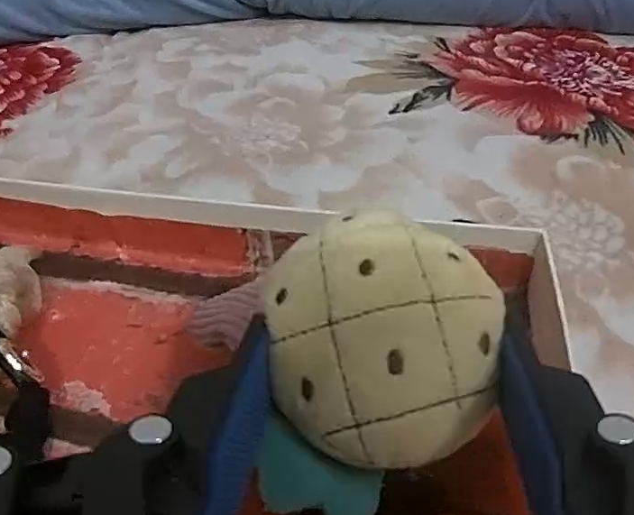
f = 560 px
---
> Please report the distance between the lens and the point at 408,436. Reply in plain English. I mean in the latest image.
I'd say 100 millimetres.
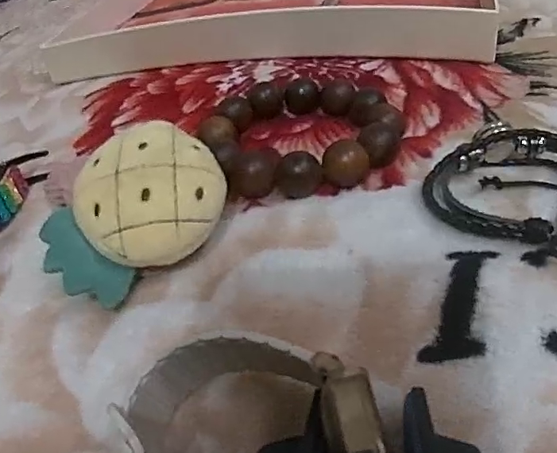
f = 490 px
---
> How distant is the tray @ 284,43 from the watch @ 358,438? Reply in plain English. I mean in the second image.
Around 258 millimetres.
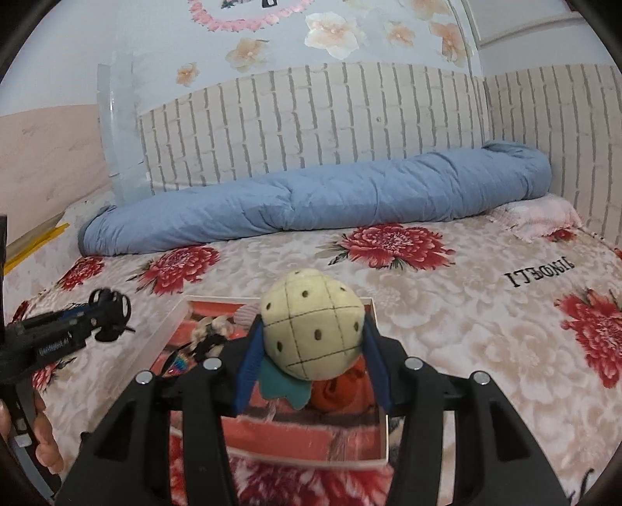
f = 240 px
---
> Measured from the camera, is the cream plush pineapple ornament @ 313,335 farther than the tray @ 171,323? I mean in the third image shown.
No
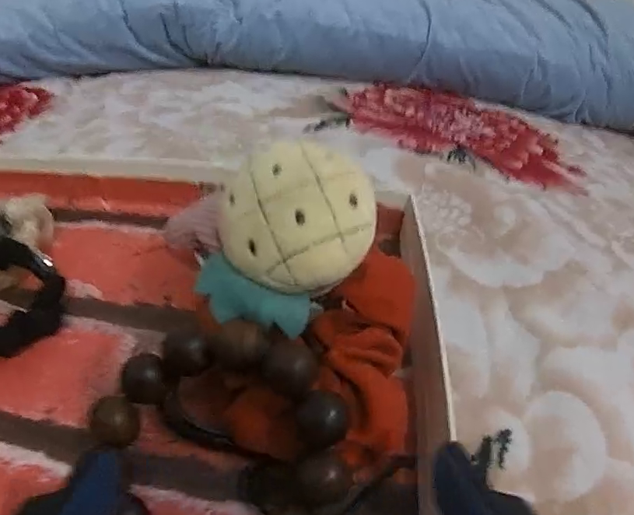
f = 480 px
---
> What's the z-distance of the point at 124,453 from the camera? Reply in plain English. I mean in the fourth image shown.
Maybe 158 millimetres.
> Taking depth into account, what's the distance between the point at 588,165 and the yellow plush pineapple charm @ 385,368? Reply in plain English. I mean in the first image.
Approximately 236 millimetres.
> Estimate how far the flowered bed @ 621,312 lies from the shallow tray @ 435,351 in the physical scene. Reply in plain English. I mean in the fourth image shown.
About 160 millimetres apart.
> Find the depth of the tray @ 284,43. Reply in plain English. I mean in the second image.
I'd estimate 294 millimetres.
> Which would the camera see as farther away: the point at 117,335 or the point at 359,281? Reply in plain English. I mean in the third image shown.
The point at 359,281.
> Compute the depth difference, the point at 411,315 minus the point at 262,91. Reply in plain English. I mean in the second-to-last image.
Close to -538 millimetres.
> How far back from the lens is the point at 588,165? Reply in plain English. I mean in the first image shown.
About 280 millimetres.
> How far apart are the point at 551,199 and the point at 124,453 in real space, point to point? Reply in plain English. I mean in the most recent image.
Estimated: 366 millimetres.
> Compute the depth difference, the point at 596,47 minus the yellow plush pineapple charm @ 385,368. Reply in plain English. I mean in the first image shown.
Around 356 millimetres deeper.
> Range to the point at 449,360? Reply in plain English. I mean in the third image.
The depth is 247 millimetres.
